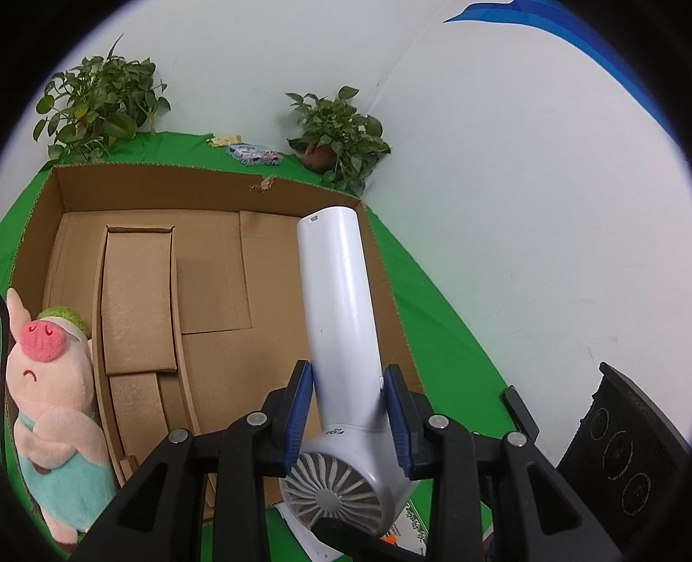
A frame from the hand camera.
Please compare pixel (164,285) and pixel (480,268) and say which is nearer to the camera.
Pixel (164,285)
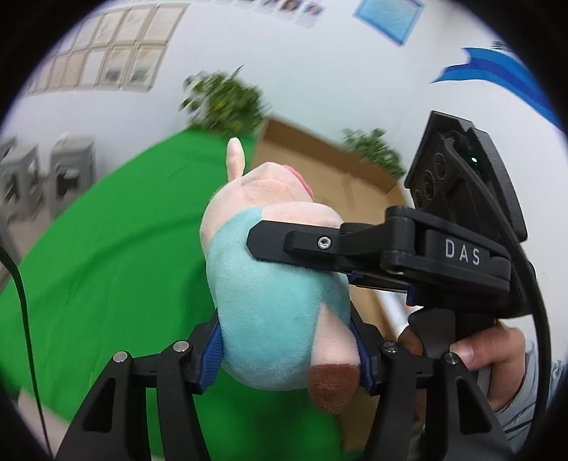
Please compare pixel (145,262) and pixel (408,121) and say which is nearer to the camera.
Pixel (145,262)
